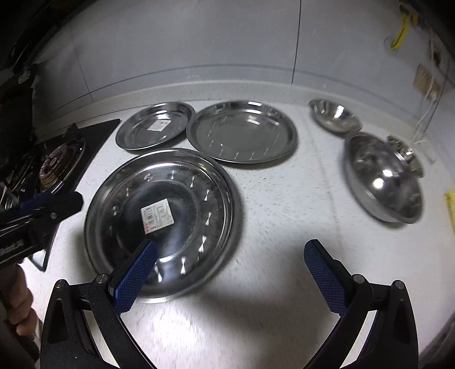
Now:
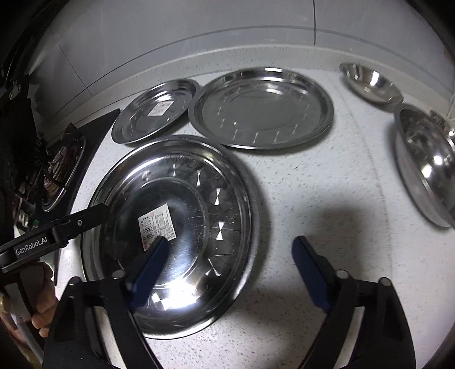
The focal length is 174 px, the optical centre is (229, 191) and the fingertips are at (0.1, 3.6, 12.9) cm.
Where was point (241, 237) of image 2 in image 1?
[224, 222]
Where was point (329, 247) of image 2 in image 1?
[288, 232]
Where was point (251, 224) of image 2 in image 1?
[232, 214]
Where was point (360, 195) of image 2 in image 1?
[312, 198]
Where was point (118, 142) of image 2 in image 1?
[122, 147]
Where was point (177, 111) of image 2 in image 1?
[174, 129]
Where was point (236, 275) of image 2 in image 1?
[218, 250]
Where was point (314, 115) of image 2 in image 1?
[282, 141]
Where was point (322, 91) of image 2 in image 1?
[290, 123]
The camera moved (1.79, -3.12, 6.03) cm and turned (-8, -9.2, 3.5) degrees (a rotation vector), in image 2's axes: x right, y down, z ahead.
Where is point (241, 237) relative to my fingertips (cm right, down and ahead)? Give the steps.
Match in image 1: (224, 222)
Lens distortion: small
Corrected for the turn = (224, 222) rotated by (8, 9.2, -3.5) degrees = (253, 197)
Disparity in y = 197 − 237 = -40 px
Pixels from centre = 197 − 191 = 6 px
Depth = (focal length × move down − pixels from centre × move ahead) / disparity = (174 × (-3.12) − 6 × 6.03) / (-40) = (-542.88 − 36.18) / (-40) = -579.06 / (-40) = 14.5 cm
Right of the camera ≈ 1.1 cm
Down from the camera ≈ 4.0 cm
From the fingertips = (right, down, depth) − fingertips = (1.1, 4.0, 14.5) − (0.1, 3.6, 12.9) = (1.0, 0.4, 1.6) cm
Between the fingers? maybe
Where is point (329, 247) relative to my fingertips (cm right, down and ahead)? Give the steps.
Match in image 1: (288, 232)
Lens distortion: too large to triangulate
Estimated depth ≈ 12.6 cm
Right of the camera ≈ 8.6 cm
Down from the camera ≈ 4.9 cm
From the fingertips = (right, down, depth) − fingertips = (8.6, 4.9, 12.6) − (0.1, 3.6, 12.9) = (8.5, 1.3, -0.3) cm
Between the fingers? no
